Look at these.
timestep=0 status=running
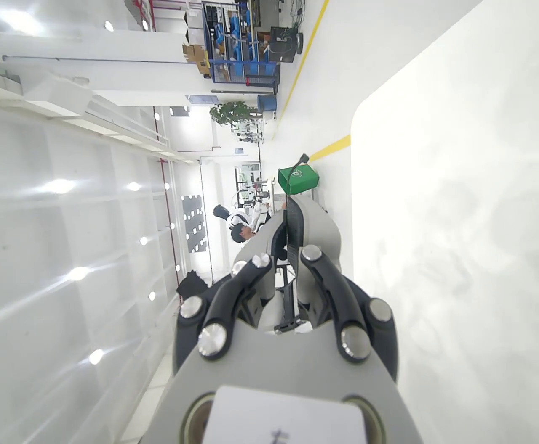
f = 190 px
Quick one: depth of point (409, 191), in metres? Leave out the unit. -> 0.27
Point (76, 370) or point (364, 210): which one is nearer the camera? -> point (364, 210)
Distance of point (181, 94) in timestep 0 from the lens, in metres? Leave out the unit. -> 4.12
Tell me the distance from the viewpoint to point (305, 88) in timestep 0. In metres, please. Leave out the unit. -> 2.72
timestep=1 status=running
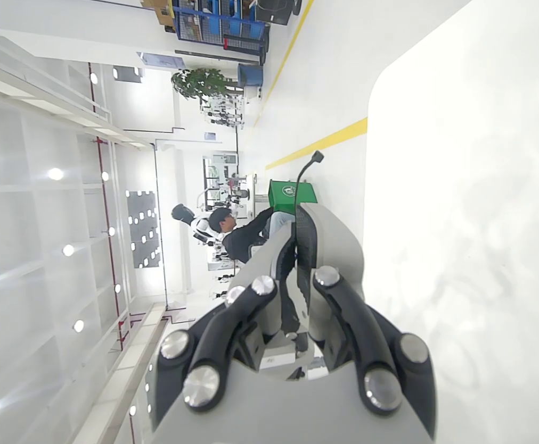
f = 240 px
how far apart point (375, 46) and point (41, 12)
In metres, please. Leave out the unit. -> 5.00
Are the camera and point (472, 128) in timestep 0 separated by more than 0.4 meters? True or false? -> False.
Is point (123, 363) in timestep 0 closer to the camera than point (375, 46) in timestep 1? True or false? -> False.
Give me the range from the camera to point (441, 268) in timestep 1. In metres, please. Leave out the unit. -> 0.26
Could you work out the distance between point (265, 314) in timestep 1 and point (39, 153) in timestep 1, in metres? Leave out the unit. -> 6.50
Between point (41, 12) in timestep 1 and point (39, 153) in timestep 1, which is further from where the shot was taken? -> point (39, 153) in timestep 1
